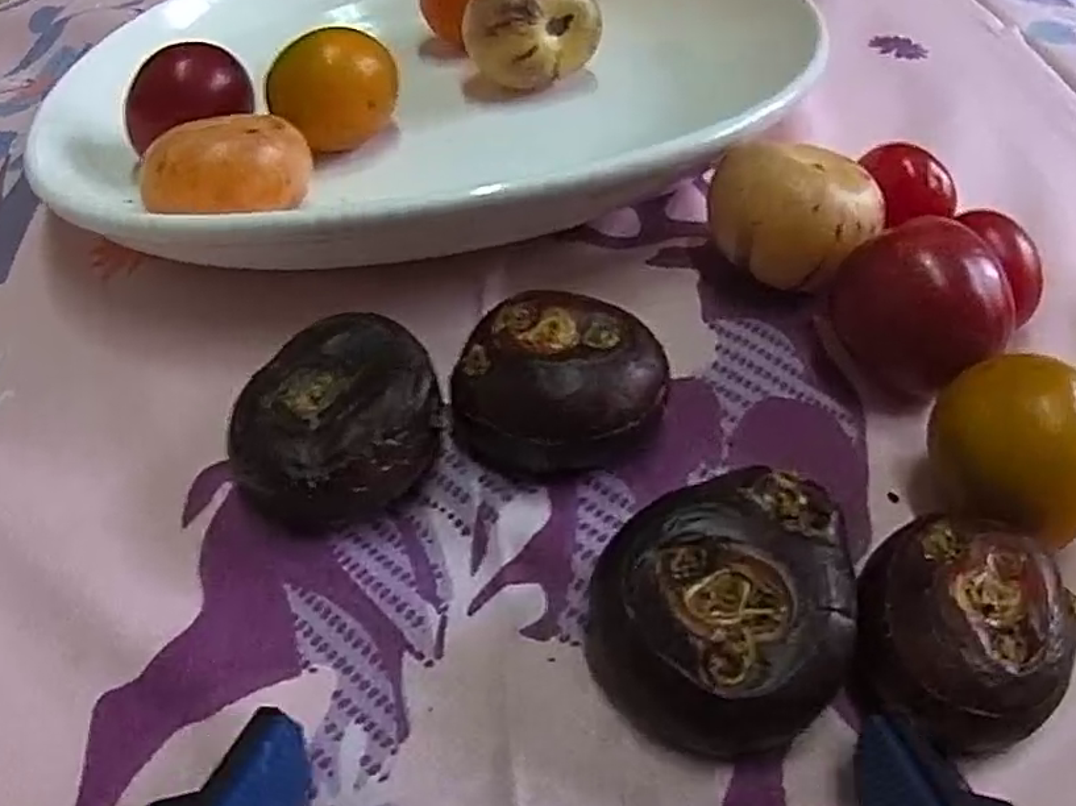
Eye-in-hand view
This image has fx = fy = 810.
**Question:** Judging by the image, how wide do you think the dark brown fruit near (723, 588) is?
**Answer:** About 0.041 meters, judging by the image.

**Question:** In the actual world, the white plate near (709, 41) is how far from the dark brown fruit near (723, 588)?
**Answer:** About 0.217 meters, straight-line.

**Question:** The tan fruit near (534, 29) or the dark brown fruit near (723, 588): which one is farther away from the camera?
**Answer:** I'd go with the tan fruit.

